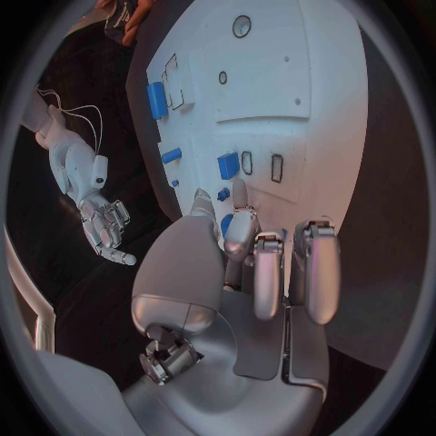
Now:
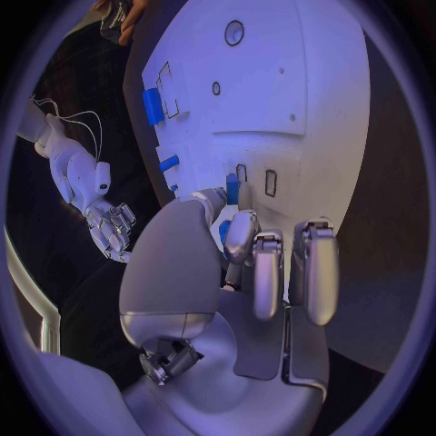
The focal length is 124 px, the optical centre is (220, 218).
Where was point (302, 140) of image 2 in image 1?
[307, 123]
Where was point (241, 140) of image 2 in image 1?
[246, 127]
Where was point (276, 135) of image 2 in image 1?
[282, 121]
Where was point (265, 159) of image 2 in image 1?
[271, 144]
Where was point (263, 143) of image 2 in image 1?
[269, 128]
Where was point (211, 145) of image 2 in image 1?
[215, 135]
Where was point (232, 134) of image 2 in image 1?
[238, 122]
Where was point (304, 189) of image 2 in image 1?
[310, 173]
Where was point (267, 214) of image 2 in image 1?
[273, 202]
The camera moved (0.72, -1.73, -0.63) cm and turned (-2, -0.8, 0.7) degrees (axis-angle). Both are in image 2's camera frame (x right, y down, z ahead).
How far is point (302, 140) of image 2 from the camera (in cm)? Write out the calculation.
Match in image 1: (307, 123)
Lens distortion: too large to triangulate
Depth ≈ 8.4 cm
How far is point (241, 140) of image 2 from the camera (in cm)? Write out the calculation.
Match in image 1: (246, 127)
Lens distortion: too large to triangulate
Depth ≈ 12.9 cm
